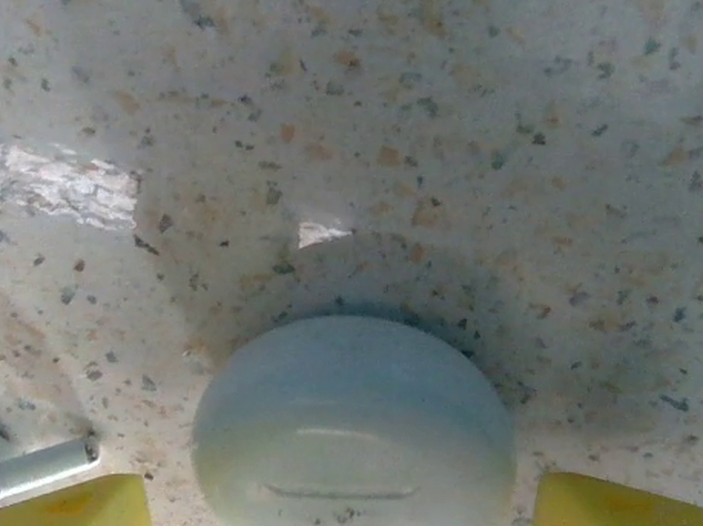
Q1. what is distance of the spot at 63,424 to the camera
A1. Roughly 0.111 metres

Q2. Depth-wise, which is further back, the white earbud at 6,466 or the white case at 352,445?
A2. The white earbud

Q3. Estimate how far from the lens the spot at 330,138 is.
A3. Roughly 0.077 metres

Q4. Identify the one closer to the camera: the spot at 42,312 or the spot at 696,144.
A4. The spot at 696,144

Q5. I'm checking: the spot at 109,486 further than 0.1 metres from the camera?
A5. No

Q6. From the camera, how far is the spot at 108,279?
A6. Roughly 0.092 metres

